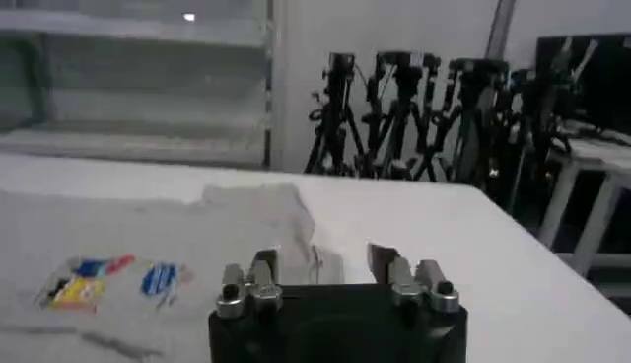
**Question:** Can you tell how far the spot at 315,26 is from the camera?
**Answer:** 149 cm.

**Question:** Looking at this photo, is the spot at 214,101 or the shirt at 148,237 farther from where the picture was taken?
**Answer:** The spot at 214,101.

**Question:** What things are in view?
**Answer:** Table, grey cloth, tripods, shelves, black gripper

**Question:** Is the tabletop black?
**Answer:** No, it's white.

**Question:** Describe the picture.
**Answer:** A black gripper faces a white table with a grey printed cloth on it, with black tripods and empty-looking shelves in the background.

